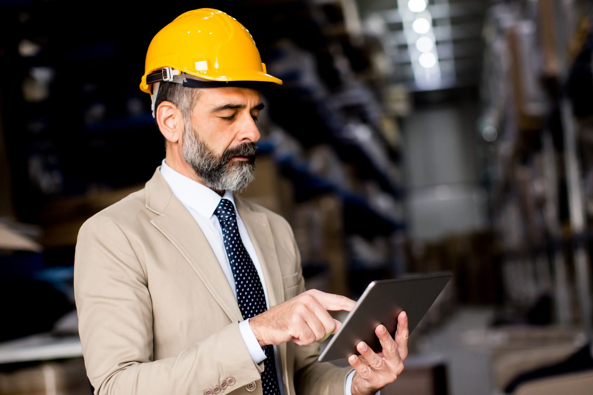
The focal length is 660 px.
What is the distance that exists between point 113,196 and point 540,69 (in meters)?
3.78

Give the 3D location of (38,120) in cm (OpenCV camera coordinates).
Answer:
(-181, -54, 464)

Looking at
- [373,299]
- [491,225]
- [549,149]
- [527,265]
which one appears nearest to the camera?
[373,299]

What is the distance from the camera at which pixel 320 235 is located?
6.61 metres

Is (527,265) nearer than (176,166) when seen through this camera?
No

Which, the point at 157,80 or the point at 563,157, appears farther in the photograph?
the point at 563,157

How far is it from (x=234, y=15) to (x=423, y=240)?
13.1m

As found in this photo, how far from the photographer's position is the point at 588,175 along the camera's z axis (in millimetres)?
5710

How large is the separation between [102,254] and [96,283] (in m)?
0.07

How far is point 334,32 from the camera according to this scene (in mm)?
8074

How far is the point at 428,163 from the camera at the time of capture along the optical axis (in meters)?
18.5

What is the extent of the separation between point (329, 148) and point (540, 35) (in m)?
2.69

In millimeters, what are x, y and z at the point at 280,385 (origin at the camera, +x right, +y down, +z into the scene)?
(-40, 469, 1653)

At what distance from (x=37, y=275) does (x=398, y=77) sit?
14.1 meters

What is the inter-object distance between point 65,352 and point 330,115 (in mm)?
4989

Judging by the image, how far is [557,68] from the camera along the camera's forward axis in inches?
201

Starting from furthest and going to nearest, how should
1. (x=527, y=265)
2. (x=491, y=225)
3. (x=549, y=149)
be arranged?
(x=491, y=225), (x=527, y=265), (x=549, y=149)

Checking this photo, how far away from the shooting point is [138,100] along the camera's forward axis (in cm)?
431

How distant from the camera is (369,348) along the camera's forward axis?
145cm

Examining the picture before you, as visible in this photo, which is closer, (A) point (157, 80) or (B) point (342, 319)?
(A) point (157, 80)

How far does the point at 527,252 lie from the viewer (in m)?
8.89

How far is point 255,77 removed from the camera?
1.61 meters

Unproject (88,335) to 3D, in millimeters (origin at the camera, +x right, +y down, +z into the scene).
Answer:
(-441, 292, 1403)
